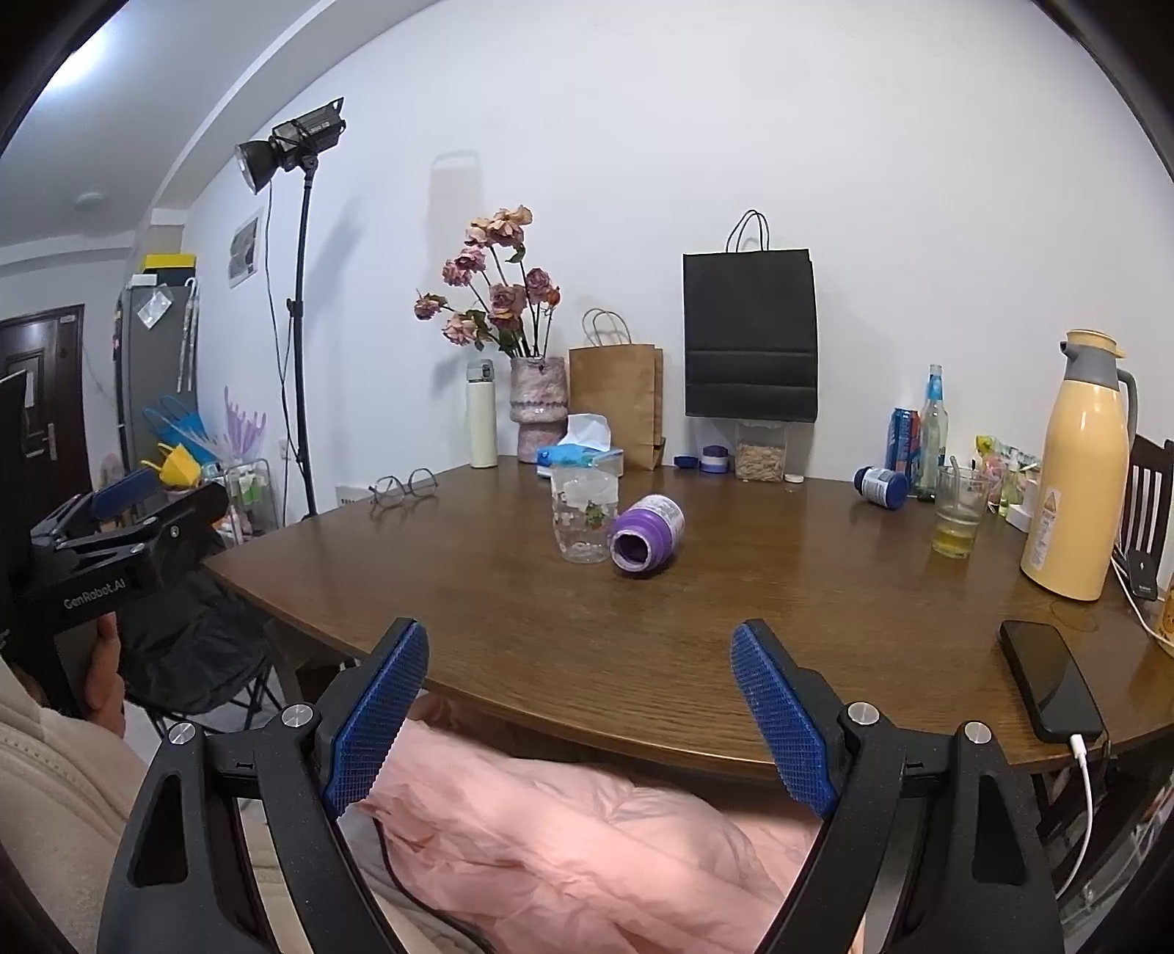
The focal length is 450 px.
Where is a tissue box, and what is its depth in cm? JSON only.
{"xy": [593, 455], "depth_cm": 79.5}
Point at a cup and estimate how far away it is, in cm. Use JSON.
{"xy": [960, 501], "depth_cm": 42.0}
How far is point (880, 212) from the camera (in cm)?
65.2
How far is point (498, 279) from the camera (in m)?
1.04
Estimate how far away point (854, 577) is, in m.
0.41
